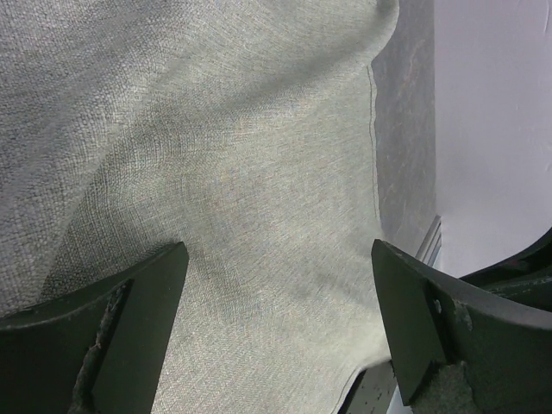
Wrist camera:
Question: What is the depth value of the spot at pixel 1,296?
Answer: 3.3 in

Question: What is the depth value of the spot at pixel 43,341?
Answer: 2.4 in

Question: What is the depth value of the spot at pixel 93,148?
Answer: 4.0 in

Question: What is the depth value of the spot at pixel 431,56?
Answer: 23.5 in

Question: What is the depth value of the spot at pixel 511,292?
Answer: 11.5 in

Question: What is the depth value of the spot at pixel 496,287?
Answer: 11.7 in

